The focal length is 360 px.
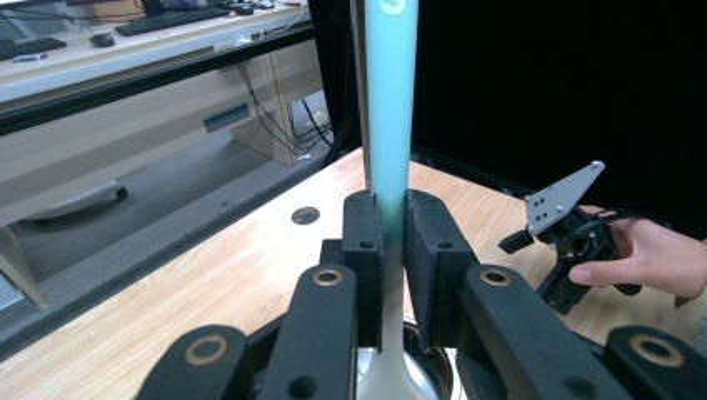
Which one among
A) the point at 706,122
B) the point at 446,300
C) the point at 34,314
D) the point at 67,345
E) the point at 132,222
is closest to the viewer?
the point at 446,300

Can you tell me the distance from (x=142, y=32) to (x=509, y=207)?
54.74 inches

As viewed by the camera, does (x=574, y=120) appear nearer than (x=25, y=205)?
Yes

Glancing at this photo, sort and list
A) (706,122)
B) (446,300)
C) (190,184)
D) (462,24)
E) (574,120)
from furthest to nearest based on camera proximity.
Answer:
(190,184)
(462,24)
(574,120)
(706,122)
(446,300)

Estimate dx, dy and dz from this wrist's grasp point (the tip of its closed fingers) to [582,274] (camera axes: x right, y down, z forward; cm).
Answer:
(21.6, 6.7, 24.0)

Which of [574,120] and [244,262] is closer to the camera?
[244,262]

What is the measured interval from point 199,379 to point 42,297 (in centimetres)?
164.5

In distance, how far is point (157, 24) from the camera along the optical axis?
1343mm

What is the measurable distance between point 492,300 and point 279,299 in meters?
0.451

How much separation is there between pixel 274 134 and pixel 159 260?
0.786m

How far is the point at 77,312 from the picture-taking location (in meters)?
1.280

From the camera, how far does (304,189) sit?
27.08 inches

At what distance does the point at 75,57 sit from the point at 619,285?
1.451 metres

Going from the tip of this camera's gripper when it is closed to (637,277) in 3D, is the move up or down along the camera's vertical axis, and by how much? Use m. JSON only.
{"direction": "down", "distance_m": 0.068}

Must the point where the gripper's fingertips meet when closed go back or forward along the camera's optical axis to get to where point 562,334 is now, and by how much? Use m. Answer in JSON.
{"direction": "back", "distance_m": 0.058}

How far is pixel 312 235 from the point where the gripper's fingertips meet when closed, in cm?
47.5

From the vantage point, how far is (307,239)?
57.3 centimetres

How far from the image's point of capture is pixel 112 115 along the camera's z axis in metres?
1.223

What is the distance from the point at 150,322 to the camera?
466 millimetres

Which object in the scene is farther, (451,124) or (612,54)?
(451,124)

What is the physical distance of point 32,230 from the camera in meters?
1.597

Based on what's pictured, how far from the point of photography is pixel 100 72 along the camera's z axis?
1.102m

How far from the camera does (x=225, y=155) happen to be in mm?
2049

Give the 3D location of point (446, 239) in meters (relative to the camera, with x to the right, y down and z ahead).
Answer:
(0.021, 0.009, 0.079)

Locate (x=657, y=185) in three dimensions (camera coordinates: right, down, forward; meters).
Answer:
(0.791, -0.035, 0.924)

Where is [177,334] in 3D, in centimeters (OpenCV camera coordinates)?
(-21.8, 16.9, 44.9)

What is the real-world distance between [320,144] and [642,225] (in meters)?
1.811
